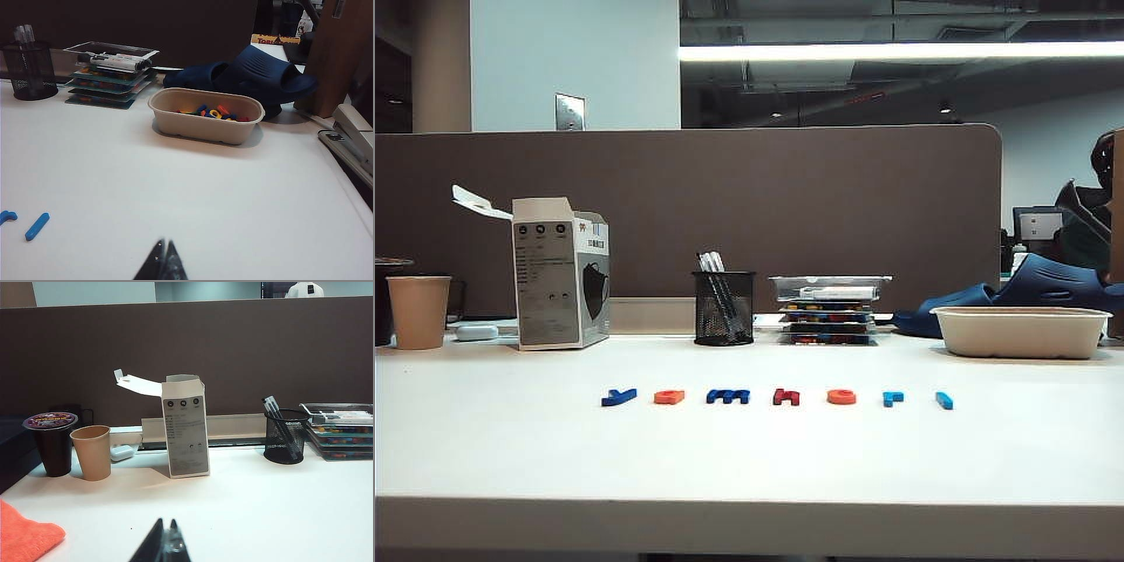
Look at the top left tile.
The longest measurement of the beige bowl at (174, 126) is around 16.7 centimetres.
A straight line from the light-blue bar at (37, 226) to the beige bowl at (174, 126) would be 23.1 centimetres long.
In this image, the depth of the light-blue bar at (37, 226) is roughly 26.4 centimetres.
